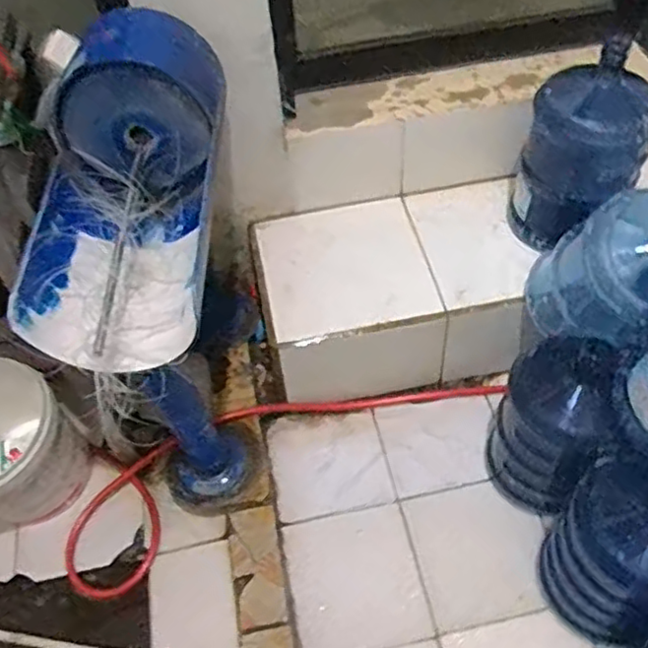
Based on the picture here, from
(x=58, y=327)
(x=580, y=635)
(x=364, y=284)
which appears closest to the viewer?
(x=58, y=327)

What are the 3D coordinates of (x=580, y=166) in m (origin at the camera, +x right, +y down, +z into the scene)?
(0.559, -0.342, 1.438)

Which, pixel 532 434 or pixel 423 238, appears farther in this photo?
pixel 423 238

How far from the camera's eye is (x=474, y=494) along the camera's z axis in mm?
1525

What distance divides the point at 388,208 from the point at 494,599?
977mm

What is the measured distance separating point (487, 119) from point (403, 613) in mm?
1187

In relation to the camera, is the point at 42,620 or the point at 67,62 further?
the point at 42,620

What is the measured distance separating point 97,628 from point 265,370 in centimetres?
71.1

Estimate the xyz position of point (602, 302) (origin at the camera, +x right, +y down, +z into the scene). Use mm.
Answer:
(556, -42, 1317)

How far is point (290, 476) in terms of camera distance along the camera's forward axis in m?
1.629

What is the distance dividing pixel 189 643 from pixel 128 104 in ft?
3.995

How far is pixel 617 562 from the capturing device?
1207 mm

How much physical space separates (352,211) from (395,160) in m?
0.176

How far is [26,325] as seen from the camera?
1046 millimetres

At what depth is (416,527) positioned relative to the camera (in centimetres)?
151.6

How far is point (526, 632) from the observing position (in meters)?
1.380

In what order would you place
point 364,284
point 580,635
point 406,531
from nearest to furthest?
point 580,635
point 406,531
point 364,284

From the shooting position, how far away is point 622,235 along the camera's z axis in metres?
1.257

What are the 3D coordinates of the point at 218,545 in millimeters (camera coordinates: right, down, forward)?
(-255, 533, 1590)

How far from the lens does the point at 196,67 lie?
124.5cm

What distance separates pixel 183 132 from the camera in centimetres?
121.4

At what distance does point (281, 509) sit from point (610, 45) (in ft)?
4.086

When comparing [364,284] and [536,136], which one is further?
[364,284]
